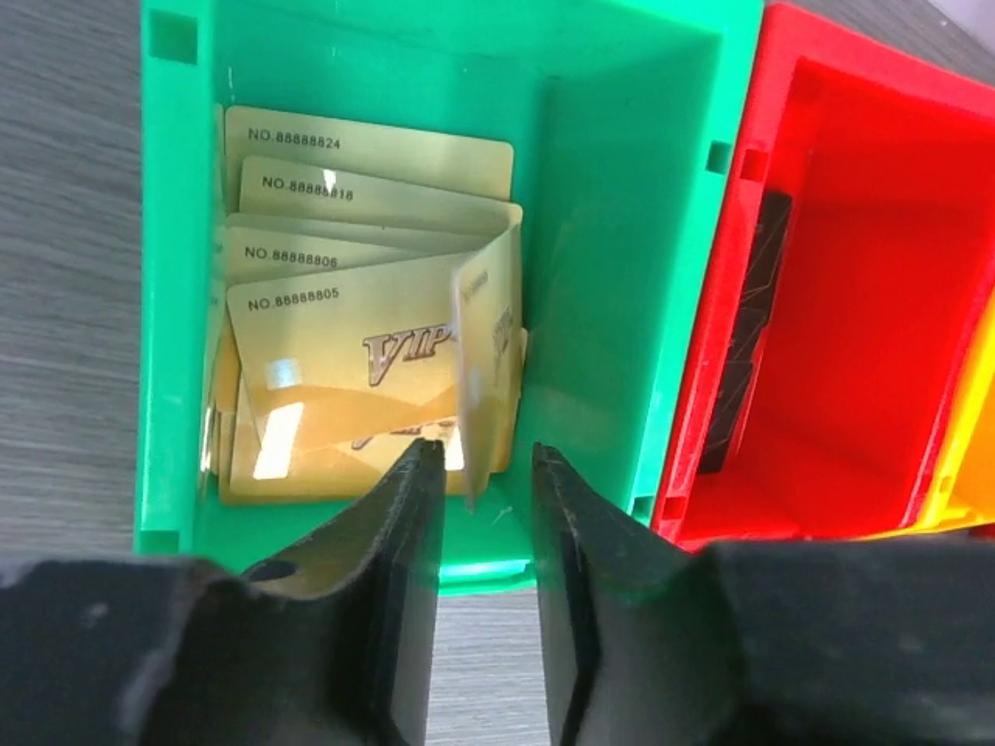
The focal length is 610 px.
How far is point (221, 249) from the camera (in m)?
0.166
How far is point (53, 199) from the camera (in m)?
0.158
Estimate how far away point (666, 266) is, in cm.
14.7
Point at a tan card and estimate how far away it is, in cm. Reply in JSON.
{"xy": [277, 187], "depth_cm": 16.9}
